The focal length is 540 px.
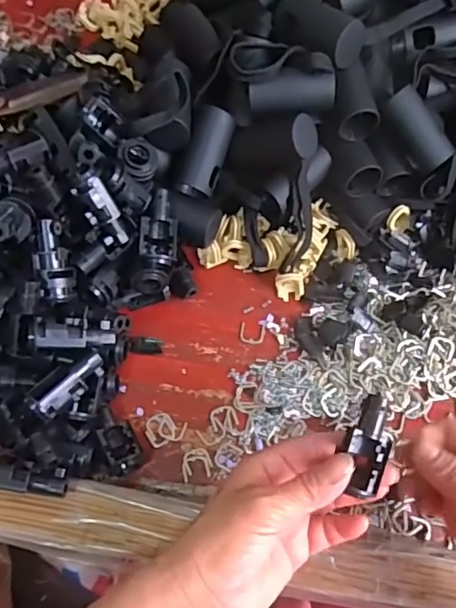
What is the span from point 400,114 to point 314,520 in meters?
0.29

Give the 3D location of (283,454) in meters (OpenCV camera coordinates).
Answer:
(0.031, 0.084, 0.289)

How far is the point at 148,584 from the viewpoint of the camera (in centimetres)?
24.9

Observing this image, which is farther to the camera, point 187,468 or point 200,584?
point 187,468

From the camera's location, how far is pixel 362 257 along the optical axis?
1.436 feet

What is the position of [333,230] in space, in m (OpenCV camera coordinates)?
(0.087, -0.059, 0.443)

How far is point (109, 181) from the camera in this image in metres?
0.37

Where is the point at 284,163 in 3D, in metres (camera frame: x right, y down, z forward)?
(0.043, -0.105, 0.414)

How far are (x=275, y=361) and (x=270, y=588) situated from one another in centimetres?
17.5

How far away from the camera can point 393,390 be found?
15.37 inches

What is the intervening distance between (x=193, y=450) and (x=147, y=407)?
0.157ft

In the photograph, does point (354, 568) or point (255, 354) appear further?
point (255, 354)

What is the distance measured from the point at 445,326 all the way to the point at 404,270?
0.06m

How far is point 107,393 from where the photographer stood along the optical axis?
375 millimetres

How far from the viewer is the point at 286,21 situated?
1.333 ft

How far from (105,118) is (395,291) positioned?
251mm

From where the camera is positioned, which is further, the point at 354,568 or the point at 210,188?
the point at 210,188

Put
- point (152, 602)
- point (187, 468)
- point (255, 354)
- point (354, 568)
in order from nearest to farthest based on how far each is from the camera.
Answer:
point (152, 602) < point (354, 568) < point (187, 468) < point (255, 354)

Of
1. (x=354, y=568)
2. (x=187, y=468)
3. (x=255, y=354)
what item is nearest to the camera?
(x=354, y=568)

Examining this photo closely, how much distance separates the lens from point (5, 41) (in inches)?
21.49

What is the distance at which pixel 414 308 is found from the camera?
0.41m

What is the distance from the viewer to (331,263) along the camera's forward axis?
0.44 metres

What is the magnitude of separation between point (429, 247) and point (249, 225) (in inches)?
5.84
